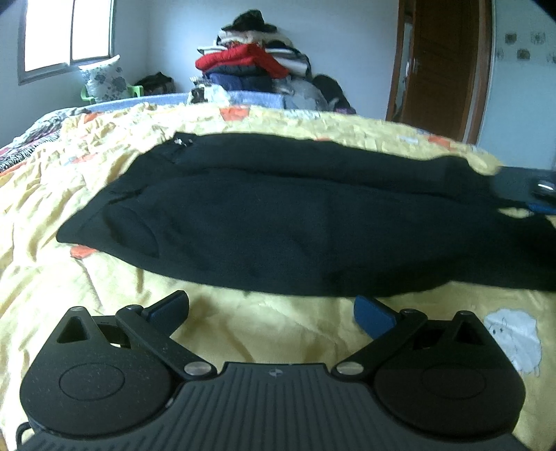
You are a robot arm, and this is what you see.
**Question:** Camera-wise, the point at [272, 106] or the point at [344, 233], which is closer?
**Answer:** point at [344, 233]

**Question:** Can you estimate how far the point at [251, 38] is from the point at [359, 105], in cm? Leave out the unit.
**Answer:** 121.0

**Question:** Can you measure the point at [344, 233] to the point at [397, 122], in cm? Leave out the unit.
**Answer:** 241.3

